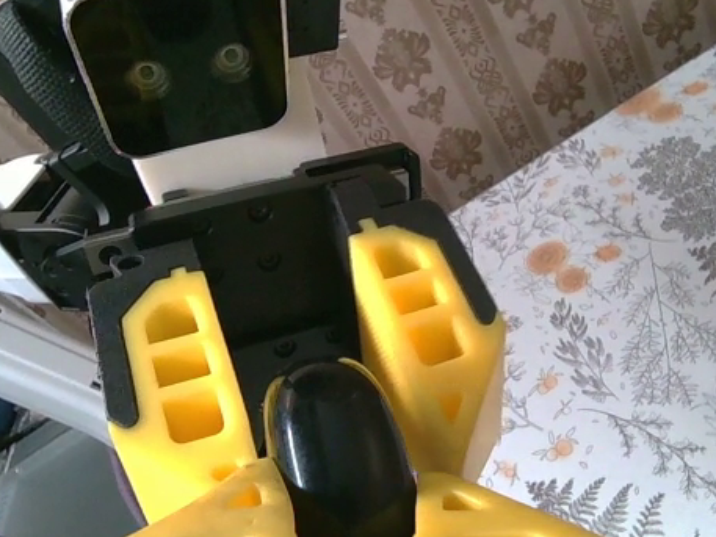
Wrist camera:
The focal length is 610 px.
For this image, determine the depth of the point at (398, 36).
657 millimetres
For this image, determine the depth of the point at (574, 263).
554 millimetres
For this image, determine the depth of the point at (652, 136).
608 millimetres
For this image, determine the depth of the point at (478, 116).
726 millimetres
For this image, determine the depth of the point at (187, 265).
144 millimetres
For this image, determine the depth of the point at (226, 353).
128 millimetres
